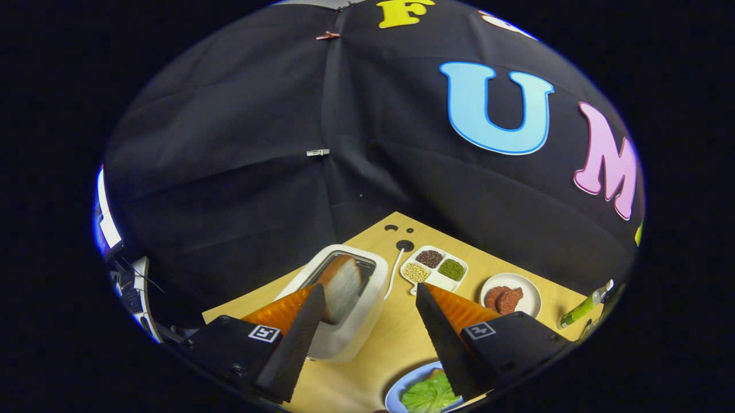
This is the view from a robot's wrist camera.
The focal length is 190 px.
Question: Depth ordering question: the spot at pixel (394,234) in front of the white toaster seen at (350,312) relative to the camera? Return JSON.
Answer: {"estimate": false}

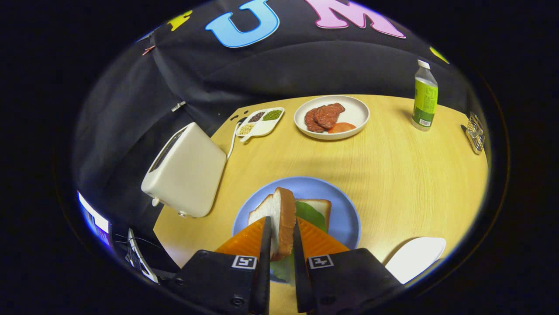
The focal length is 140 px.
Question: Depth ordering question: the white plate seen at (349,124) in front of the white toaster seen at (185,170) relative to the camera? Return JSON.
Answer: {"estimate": false}

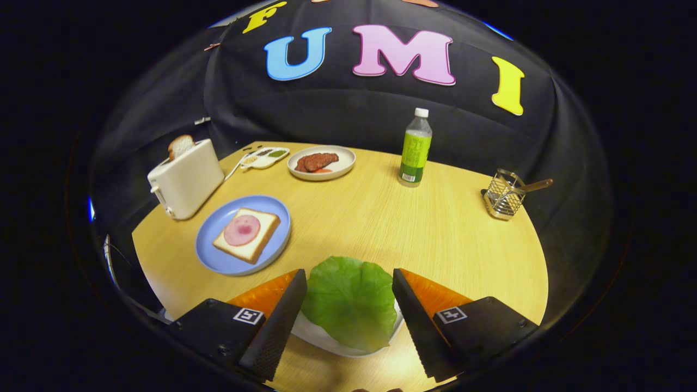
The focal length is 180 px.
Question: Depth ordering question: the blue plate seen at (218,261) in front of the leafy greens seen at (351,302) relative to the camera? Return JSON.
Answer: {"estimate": false}

